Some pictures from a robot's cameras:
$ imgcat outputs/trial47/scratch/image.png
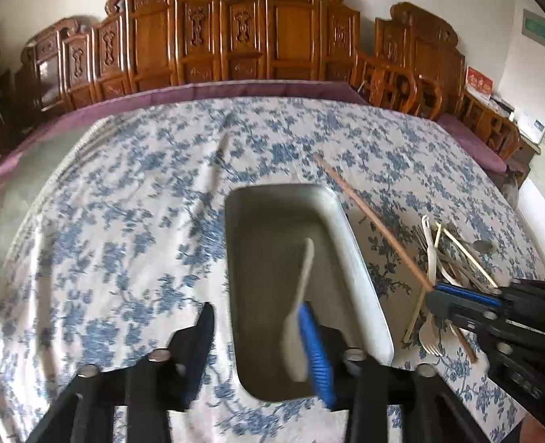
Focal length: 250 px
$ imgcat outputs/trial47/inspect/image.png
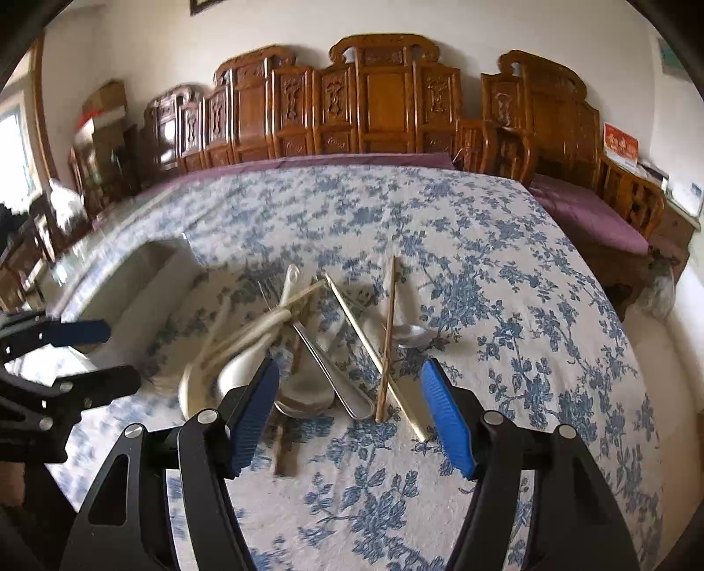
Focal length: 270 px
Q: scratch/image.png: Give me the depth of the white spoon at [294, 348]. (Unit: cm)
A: 20.3 cm
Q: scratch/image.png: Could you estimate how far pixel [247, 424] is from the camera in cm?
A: 15.3 cm
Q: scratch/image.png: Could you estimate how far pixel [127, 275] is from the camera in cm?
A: 23.9 cm
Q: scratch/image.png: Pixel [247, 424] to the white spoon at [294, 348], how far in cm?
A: 8.2 cm
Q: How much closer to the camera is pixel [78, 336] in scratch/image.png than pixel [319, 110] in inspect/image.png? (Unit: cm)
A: 89.6 cm
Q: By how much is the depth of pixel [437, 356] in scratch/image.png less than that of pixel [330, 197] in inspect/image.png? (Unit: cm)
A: 27.9 cm
